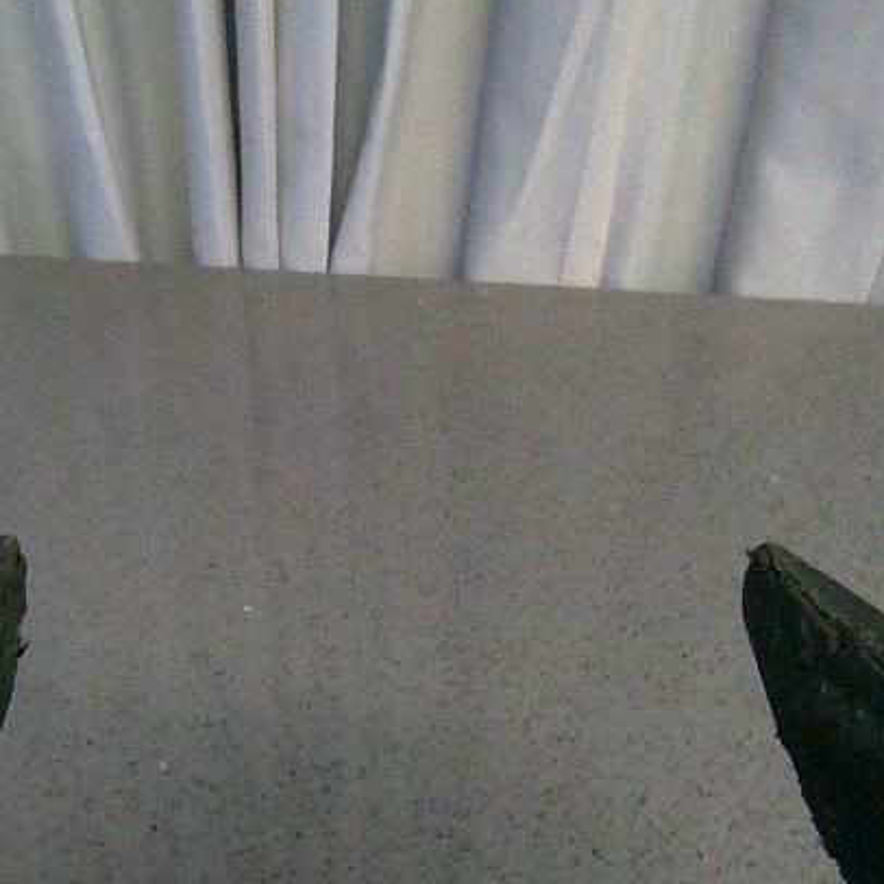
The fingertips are 8 in off the work surface.
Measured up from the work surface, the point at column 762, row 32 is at 7 in.
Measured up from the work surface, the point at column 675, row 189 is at 3 in.
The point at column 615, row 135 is 5 in above the work surface.
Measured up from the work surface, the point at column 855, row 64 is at 7 in.
